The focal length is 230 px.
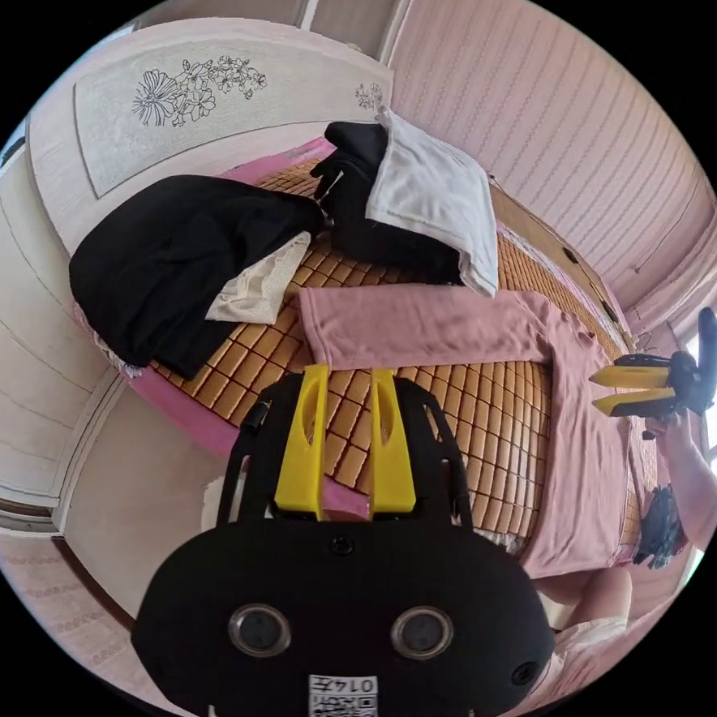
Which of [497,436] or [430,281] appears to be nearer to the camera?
[497,436]

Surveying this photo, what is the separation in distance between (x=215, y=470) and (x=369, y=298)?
28.6 centimetres

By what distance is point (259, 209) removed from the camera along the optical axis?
0.206m

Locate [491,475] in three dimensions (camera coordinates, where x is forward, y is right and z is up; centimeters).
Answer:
(24.4, 17.4, -15.0)

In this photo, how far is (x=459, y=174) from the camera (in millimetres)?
261

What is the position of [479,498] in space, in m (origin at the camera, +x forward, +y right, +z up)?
(0.228, 0.152, -0.171)

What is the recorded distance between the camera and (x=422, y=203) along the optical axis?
0.227 metres

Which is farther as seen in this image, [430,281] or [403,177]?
[430,281]

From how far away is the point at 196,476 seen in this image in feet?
0.605

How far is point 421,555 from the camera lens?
0.042m

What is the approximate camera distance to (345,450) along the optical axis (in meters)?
0.226

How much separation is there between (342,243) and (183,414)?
0.322 meters

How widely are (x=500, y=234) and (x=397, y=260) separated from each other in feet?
1.916

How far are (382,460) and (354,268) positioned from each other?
33.4 centimetres

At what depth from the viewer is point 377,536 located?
46 mm

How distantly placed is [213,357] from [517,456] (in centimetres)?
42.2

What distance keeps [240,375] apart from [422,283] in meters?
0.299

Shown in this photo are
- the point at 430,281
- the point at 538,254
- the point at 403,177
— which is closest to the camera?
the point at 403,177

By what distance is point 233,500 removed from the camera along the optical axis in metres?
0.058

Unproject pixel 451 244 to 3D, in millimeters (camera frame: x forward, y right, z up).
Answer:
(245, 113, 138)

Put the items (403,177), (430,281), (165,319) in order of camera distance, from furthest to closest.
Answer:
(430,281) → (403,177) → (165,319)

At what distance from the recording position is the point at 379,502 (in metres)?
0.059
